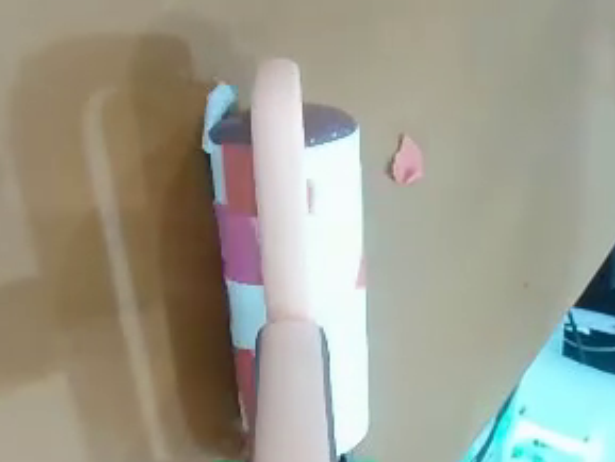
Tell me which of point 137,64 and the roller at pixel 294,235 sits nearer to the lens. Answer: the roller at pixel 294,235
Camera distance of point 352,337? Answer: roughly 20.6 cm
Taking depth into account, what's the distance between the roller at pixel 294,235 and point 286,126? Answer: roughly 2.3 cm
